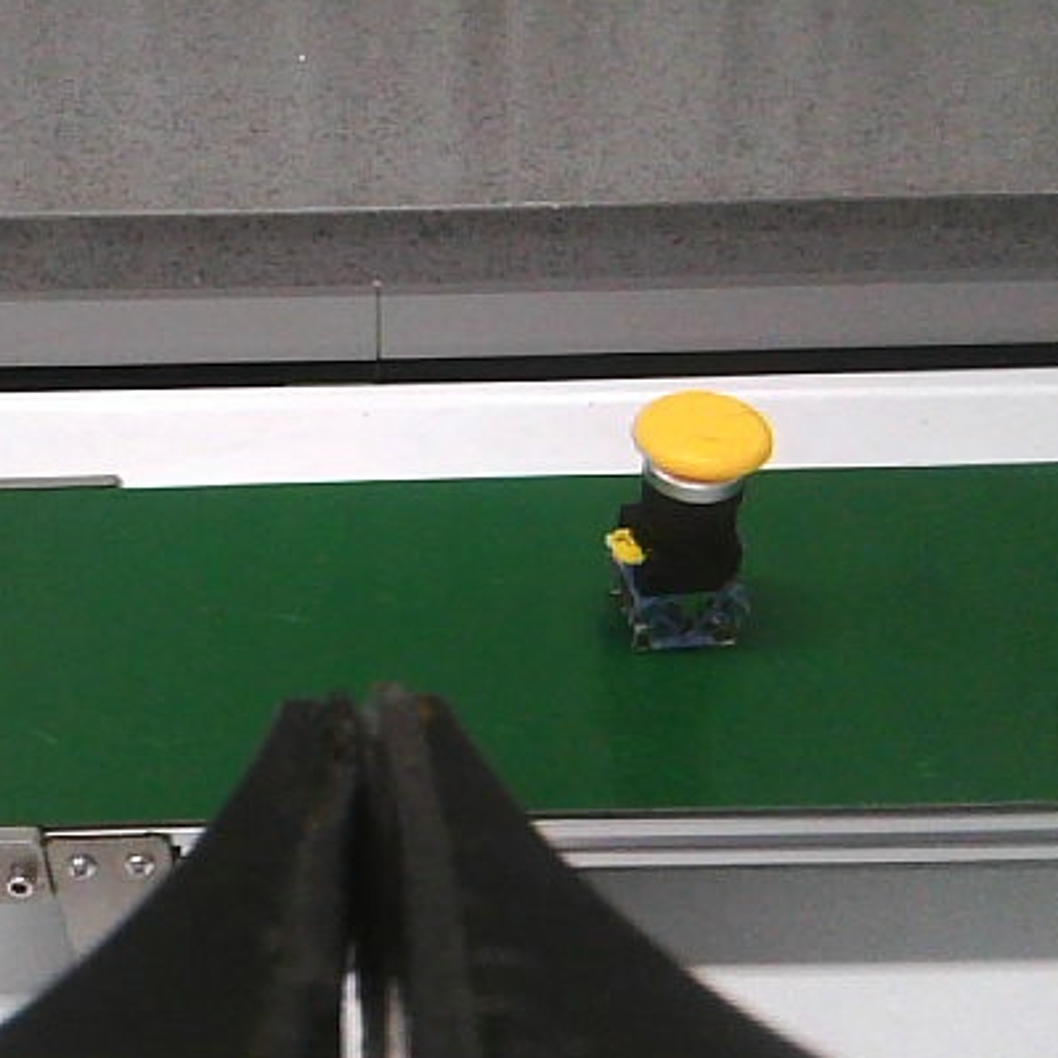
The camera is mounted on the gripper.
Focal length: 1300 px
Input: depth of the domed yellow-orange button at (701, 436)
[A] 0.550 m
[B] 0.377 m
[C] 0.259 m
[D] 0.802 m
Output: B
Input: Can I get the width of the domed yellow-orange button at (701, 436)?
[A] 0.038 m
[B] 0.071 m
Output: A
